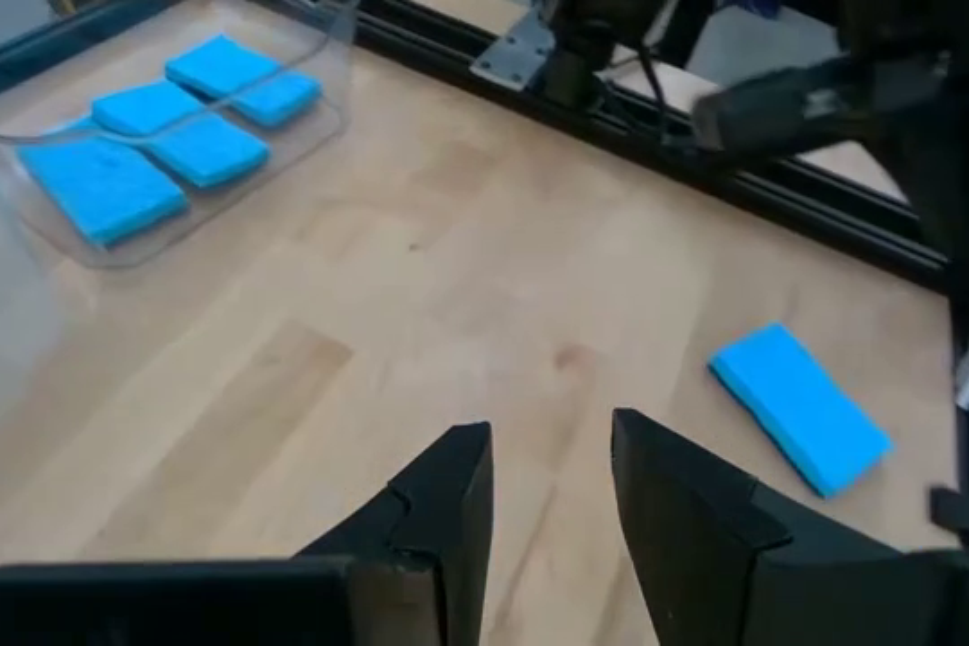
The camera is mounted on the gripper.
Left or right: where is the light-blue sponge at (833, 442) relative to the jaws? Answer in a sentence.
To reach the light-blue sponge at (833, 442), the hand has to go right.
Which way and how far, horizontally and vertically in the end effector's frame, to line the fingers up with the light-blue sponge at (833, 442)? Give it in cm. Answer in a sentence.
The in-plane displacement from the gripper axis to the light-blue sponge at (833, 442) amounts to 19.5 centimeters to the right and 12.8 centimeters down.
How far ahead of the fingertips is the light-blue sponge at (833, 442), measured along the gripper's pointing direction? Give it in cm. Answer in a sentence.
The remaining forward travel before the fingers are even with the light-blue sponge at (833, 442) is 20.8 centimeters.
